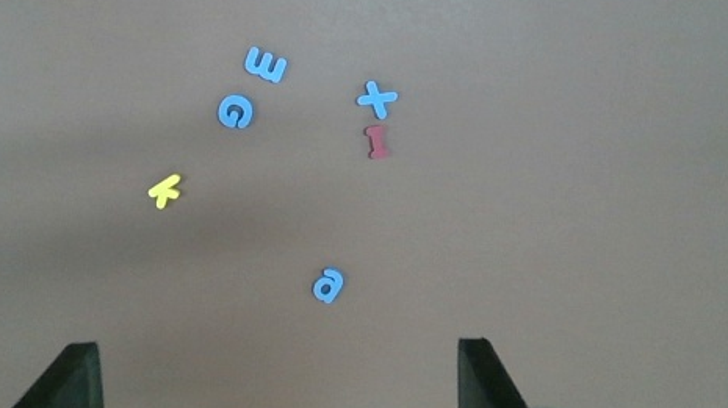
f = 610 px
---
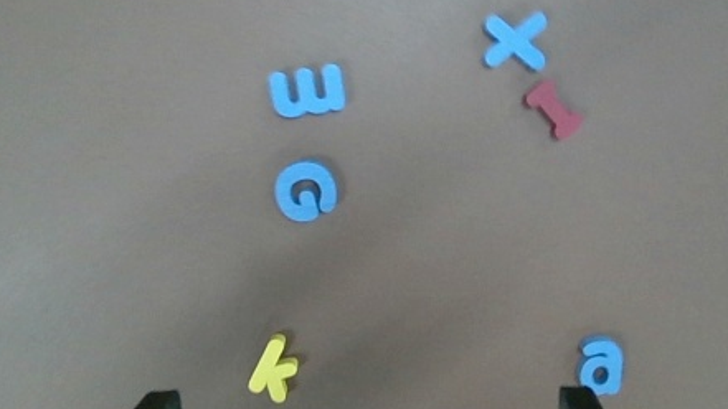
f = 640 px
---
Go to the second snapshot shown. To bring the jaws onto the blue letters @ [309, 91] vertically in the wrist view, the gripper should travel 7.8 cm up.
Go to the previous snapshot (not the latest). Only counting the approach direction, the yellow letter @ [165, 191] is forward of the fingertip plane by 41.6 cm.
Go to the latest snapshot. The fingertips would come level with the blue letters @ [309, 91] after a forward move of 17.5 cm.
